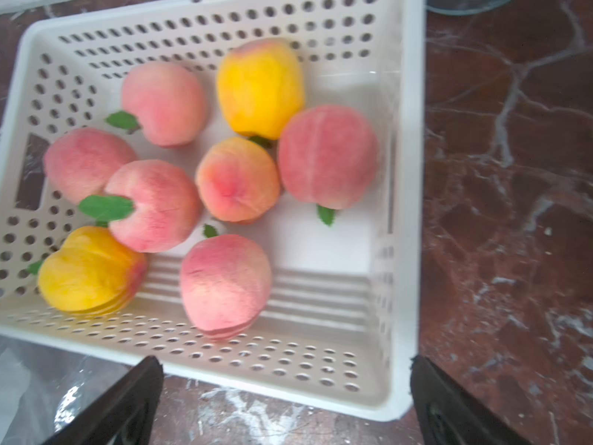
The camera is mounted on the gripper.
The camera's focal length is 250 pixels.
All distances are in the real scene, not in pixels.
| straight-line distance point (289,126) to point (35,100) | 25.1 cm |
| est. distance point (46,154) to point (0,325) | 13.8 cm |
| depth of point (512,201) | 21.3 cm |
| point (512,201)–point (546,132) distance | 6.0 cm |
